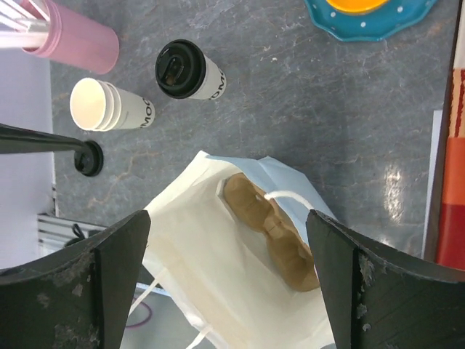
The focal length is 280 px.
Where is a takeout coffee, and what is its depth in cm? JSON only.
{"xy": [190, 70], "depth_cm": 42.2}
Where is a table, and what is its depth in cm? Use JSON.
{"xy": [327, 117], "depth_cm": 46.2}
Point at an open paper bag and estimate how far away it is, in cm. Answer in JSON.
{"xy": [211, 270], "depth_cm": 37.1}
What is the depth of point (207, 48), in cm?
54.2
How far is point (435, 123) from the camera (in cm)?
40.1
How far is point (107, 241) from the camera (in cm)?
9.9
